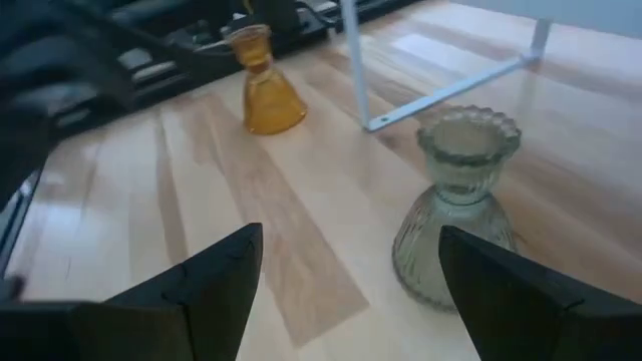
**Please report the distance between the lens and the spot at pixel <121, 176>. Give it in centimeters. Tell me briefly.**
I'd estimate 32.8 centimeters.

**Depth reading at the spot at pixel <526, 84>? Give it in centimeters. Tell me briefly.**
The spot at pixel <526, 84> sits about 30.6 centimeters away.

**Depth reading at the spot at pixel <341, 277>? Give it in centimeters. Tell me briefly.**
Roughly 19.6 centimeters from the viewpoint.

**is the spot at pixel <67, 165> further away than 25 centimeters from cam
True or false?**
True.

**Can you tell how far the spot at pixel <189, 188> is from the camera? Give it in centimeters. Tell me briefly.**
Looks like 29.1 centimeters.

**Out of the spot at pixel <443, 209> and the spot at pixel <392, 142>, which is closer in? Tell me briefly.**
The spot at pixel <443, 209>, I think.

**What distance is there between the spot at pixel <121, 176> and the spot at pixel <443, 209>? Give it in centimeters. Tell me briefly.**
Just about 31.0 centimeters.

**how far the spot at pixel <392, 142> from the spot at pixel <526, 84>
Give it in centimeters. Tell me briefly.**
Close to 14.6 centimeters.

